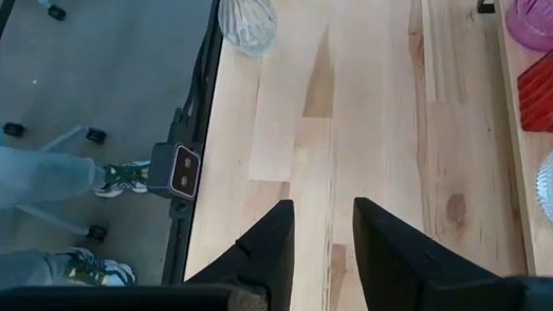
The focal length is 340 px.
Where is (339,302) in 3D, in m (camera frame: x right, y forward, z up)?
(0.056, 0.301, -0.130)

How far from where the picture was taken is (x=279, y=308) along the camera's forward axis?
7.3cm

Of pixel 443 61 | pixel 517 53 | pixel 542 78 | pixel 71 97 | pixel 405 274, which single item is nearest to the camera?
pixel 405 274

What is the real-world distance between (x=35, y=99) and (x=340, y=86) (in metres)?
1.64

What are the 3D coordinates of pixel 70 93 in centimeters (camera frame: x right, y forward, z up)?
(-89.1, 151.8, 26.8)

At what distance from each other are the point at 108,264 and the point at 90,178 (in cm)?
30.4

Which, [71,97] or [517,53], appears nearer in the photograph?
[517,53]

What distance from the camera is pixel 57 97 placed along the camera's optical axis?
5.004 ft

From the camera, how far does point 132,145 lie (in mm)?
1377

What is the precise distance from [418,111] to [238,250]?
0.32 m

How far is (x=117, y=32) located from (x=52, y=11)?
375 millimetres

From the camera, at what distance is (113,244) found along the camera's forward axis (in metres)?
1.26

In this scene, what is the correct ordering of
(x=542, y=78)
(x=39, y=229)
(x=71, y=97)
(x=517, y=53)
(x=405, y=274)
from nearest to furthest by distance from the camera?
1. (x=405, y=274)
2. (x=542, y=78)
3. (x=517, y=53)
4. (x=39, y=229)
5. (x=71, y=97)

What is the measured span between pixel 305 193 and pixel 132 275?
106.6 centimetres

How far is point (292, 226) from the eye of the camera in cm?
9.0

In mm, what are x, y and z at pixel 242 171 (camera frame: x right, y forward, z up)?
(-34, 357, -17)

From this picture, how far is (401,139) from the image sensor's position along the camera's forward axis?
336 mm

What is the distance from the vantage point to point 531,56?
11.45 inches

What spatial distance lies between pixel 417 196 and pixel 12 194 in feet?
3.11

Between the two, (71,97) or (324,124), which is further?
(71,97)

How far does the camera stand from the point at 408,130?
0.34 meters

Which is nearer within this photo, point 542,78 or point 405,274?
point 405,274

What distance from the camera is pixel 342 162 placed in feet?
1.11
